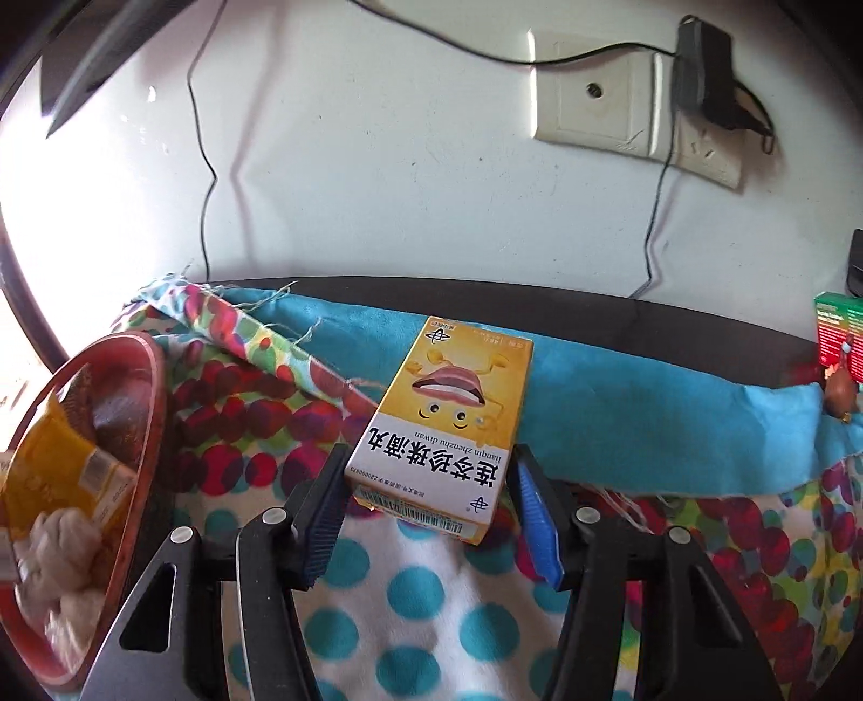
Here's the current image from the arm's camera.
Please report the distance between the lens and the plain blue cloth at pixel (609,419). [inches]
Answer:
6.2 in
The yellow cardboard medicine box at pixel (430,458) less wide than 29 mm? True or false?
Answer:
false
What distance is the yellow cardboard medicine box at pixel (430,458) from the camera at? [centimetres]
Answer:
10.5 cm
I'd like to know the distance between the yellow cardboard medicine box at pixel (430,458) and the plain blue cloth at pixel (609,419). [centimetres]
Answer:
10.8 cm
